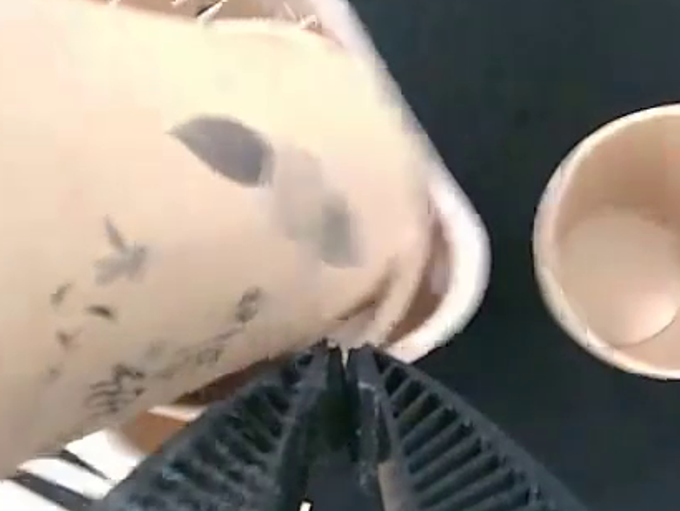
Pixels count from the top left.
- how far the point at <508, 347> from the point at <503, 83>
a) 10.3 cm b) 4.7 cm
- a
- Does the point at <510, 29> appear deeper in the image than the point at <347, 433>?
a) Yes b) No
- a
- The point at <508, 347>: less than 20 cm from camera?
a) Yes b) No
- b
